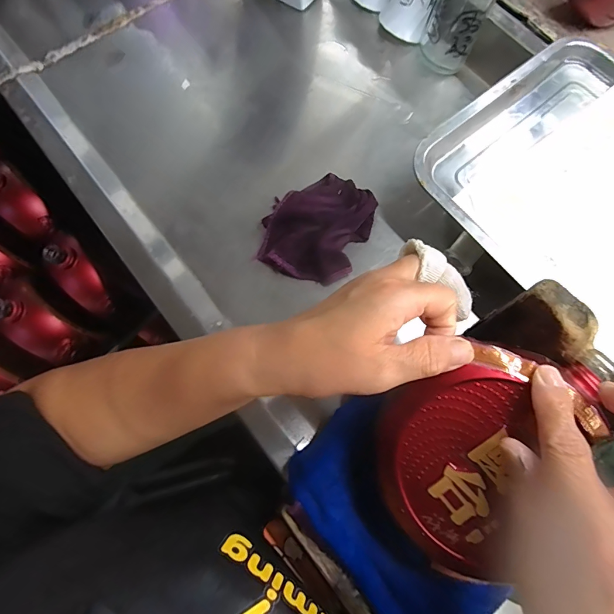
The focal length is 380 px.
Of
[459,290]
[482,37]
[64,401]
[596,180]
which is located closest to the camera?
[459,290]

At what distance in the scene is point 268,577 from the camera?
25.1cm

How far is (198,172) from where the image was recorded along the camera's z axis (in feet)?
1.993

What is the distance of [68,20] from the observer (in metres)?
0.516

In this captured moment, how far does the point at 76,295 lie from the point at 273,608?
446 millimetres

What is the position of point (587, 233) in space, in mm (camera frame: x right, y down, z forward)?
(251, -66, 316)

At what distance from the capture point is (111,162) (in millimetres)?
527

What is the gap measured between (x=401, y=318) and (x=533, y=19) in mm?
438

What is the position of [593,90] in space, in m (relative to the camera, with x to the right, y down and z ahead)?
(0.288, -0.218, 0.348)

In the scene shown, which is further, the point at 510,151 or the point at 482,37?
the point at 482,37

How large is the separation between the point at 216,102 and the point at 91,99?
16.1 cm

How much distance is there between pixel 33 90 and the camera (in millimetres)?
450

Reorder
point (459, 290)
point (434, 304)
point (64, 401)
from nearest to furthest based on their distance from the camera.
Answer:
point (434, 304) < point (459, 290) < point (64, 401)

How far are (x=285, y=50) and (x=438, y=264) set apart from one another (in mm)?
449

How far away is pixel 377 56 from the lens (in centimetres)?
46.2

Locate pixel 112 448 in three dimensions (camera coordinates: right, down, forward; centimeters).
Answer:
(-13.1, 9.6, 27.7)

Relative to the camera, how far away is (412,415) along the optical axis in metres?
0.228

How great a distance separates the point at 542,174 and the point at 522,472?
11.03 inches

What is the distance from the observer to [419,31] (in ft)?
1.410

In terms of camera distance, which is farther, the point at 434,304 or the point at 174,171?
the point at 174,171

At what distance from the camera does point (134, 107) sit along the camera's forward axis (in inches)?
20.02

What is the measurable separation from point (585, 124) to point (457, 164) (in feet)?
0.464

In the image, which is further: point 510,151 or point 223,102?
point 223,102
